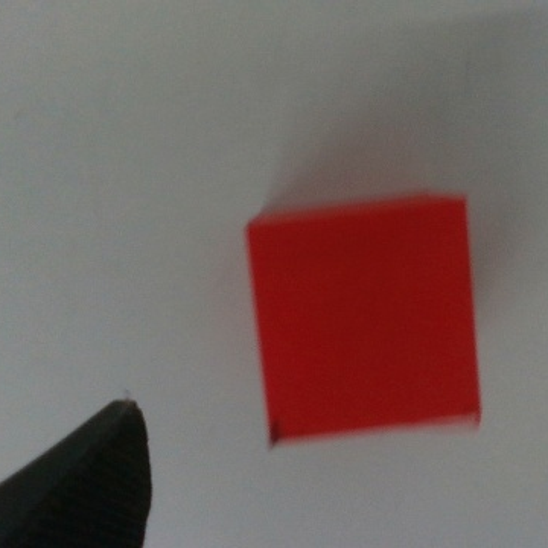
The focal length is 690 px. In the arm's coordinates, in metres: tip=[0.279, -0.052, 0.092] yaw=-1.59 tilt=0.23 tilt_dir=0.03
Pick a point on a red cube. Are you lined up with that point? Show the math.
Red cube: at (363, 317)
Where the gripper would land: (353, 389)
Gap right in the image: about 0.002 m
Gap up in the image: about 0.017 m
Image right, in the arm's axes = (cos(yaw), sin(yaw)) = (cos(-1.59), sin(-1.59)) = (-0.019, -1.000)
Image up, in the arm's axes = (-sin(yaw), cos(yaw)) = (1.000, -0.019)
Move = gap right * image right + gap up * image up = 0.002 * (-0.019, -1.000) + 0.017 * (1.000, -0.019) = (0.017, -0.002) m
Target = tip + move = (0.279, -0.052) + (0.017, -0.002) = (0.296, -0.054) m
Length of the move = sqrt(0.017^2 + (-0.002)^2) = 0.017 m
Lined up (within 0.02 m)? 0.017 < 0.02, so yes
